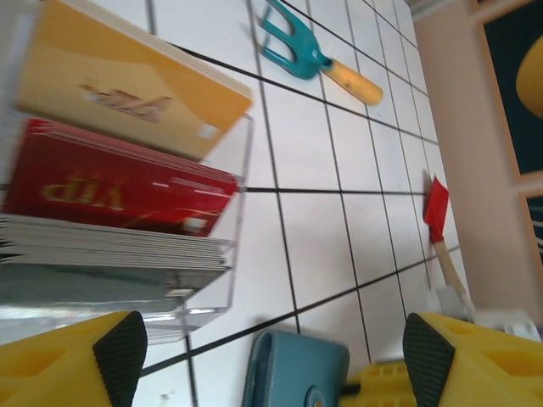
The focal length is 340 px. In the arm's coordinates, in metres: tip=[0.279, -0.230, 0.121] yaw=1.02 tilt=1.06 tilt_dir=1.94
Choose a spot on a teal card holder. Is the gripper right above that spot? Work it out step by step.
Teal card holder: pixel (297, 373)
Where the gripper would land: (108, 319)
Offset right in the picture ≈ 0.130 m
Offset up in the picture ≈ -0.038 m
Picture right, in the arm's axes = (cos(yaw), sin(yaw)) = (cos(1.02), sin(1.02)) = (0.523, 0.852)
Picture up, in the arm's axes = (-sin(yaw), cos(yaw)) = (-0.852, 0.523)
Move = offset right × picture right + offset up × picture up = 0.130 × (0.523, 0.852) + (-0.038) × (-0.852, 0.523) = (0.100, 0.091) m
New position = tip + move = (0.279, -0.230) + (0.100, 0.091) = (0.379, -0.139) m
Distance to move = √(0.100² + 0.091²) = 0.135 m
Lined up (within 0.02 m)? 0.135 ≥ 0.02, so no
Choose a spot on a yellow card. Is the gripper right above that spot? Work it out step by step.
Yellow card: pixel (127, 85)
Where the gripper would land: (108, 319)
Offset right in the picture ≈ -0.030 m, after correcting for the viewing angle (in raw pixels, the point is right of the landing spot)
Offset up in the picture ≈ 0.091 m
Picture right, in the arm's axes = (cos(yaw), sin(yaw)) = (cos(1.02), sin(1.02)) = (0.523, 0.852)
Picture up, in the arm's axes = (-sin(yaw), cos(yaw)) = (-0.852, 0.523)
Move = offset right × picture right + offset up × picture up = -0.030 × (0.523, 0.852) + 0.091 × (-0.852, 0.523) = (-0.093, 0.022) m
New position = tip + move = (0.279, -0.230) + (-0.093, 0.022) = (0.186, -0.208) m
Distance to move = √((-0.093)² + 0.022²) = 0.096 m
Lined up (within 0.02 m)? 0.096 ≥ 0.02, so no
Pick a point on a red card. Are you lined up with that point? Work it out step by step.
Red card: pixel (119, 191)
Where the gripper would land: (108, 319)
Offset right in the picture ≈ -0.021 m, after correcting for the viewing angle (in raw pixels, the point is right of the landing spot)
Offset up in the picture ≈ 0.052 m
Picture right, in the arm's axes = (cos(yaw), sin(yaw)) = (cos(1.02), sin(1.02)) = (0.523, 0.852)
Picture up, in the arm's axes = (-sin(yaw), cos(yaw)) = (-0.852, 0.523)
Move = offset right × picture right + offset up × picture up = -0.021 × (0.523, 0.852) + 0.052 × (-0.852, 0.523) = (-0.055, 0.009) m
New position = tip + move = (0.279, -0.230) + (-0.055, 0.009) = (0.224, -0.221) m
Distance to move = √((-0.055)² + 0.009²) = 0.056 m
Lined up (within 0.02 m)? 0.056 ≥ 0.02, so no
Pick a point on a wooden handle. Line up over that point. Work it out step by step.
Wooden handle: pixel (354, 82)
Where the gripper would land: (108, 319)
Offset right in the picture ≈ 0.231 m
Offset up in the picture ≈ 0.256 m
Picture right, in the arm's axes = (cos(yaw), sin(yaw)) = (cos(1.02), sin(1.02)) = (0.523, 0.852)
Picture up, in the arm's axes = (-sin(yaw), cos(yaw)) = (-0.852, 0.523)
Move = offset right × picture right + offset up × picture up = 0.231 × (0.523, 0.852) + 0.256 × (-0.852, 0.523) = (-0.097, 0.331) m
New position = tip + move = (0.279, -0.230) + (-0.097, 0.331) = (0.182, 0.101) m
Distance to move = √((-0.097)² + 0.331²) = 0.345 m
Lined up before moving (within 0.02 m)? 0.345 ≥ 0.02, so no
